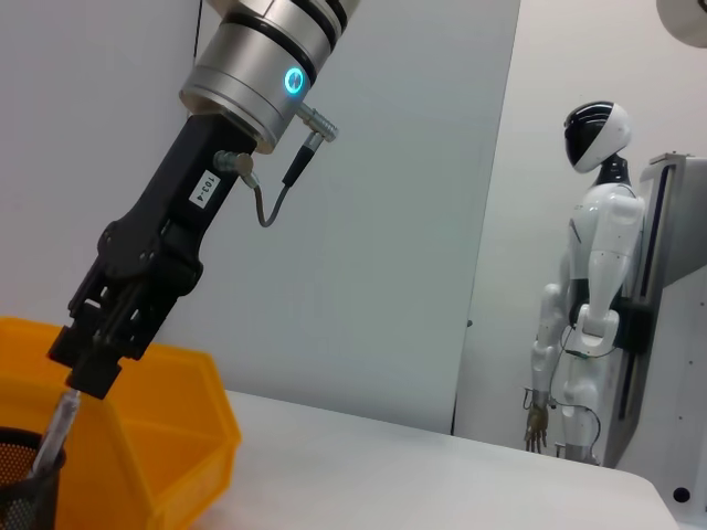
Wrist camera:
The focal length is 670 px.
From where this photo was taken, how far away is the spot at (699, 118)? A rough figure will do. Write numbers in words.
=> two hundred forty-eight centimetres
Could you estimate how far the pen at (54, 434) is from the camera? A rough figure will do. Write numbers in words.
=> thirty-three centimetres
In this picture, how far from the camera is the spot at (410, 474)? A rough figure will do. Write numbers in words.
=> sixty-six centimetres
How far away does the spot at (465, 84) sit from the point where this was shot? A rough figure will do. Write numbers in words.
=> eighty-one centimetres
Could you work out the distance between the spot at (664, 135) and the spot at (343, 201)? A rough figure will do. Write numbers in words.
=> two hundred six centimetres
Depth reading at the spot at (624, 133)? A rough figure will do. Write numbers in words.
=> two hundred three centimetres
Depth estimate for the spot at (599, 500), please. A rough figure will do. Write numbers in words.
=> sixty-six centimetres
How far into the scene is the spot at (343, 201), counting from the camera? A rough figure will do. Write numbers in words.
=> eighty-five centimetres
